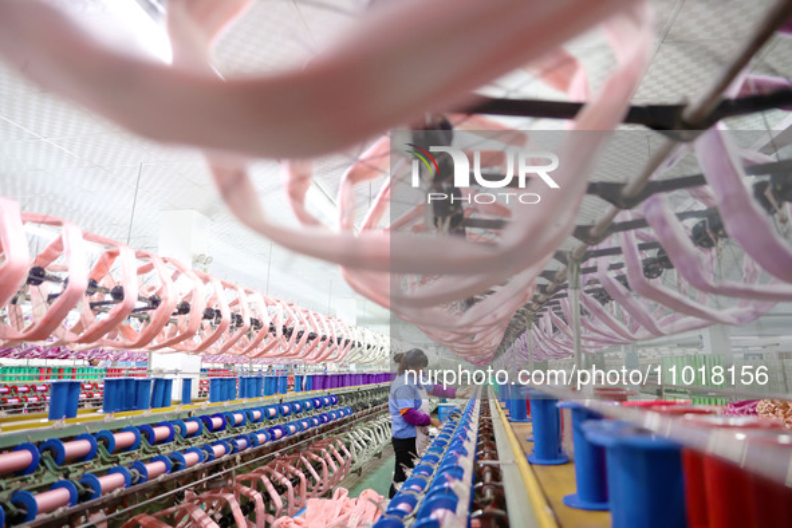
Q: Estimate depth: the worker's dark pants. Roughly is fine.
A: About 5.0 metres
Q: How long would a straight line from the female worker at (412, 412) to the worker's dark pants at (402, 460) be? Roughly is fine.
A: About 0.5 metres
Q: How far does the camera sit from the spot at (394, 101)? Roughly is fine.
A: About 1.2 metres
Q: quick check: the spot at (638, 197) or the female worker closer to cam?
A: The spot at (638, 197)
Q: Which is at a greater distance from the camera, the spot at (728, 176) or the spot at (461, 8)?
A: The spot at (728, 176)
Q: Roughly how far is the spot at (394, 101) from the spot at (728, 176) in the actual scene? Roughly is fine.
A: About 1.2 metres
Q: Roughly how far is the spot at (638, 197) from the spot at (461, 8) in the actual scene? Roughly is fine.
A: About 1.2 metres
